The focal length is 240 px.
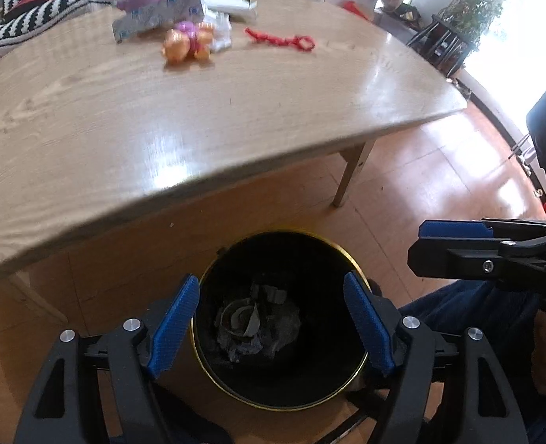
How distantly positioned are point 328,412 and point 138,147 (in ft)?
2.034

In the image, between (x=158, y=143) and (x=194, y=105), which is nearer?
(x=158, y=143)

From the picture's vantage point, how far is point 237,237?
0.583 meters

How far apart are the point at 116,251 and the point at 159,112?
0.488 meters

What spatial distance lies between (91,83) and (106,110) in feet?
0.186

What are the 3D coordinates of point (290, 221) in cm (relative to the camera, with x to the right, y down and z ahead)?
(4.6, -0.1, 63.5)

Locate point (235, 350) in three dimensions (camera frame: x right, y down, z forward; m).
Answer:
(-0.071, 0.248, 0.416)

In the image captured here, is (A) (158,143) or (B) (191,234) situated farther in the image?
(B) (191,234)

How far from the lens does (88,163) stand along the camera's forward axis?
11.0 centimetres

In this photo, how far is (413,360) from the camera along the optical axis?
0.055m

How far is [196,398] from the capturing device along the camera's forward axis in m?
0.398

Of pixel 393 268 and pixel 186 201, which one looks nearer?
pixel 186 201

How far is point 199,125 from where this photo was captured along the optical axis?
139mm

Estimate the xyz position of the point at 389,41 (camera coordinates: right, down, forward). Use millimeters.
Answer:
(275, -416, 397)

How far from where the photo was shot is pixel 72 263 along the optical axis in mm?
444

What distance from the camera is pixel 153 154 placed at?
12.2cm

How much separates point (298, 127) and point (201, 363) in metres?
0.256

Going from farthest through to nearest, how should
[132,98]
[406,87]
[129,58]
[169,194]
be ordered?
1. [406,87]
2. [129,58]
3. [132,98]
4. [169,194]

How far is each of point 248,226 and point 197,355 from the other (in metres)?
0.396

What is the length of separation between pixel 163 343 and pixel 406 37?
109.83 inches

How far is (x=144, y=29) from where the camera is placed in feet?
0.585

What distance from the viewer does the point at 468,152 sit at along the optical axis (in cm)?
117.6

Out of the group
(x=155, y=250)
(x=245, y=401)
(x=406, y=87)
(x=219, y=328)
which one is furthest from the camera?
(x=155, y=250)
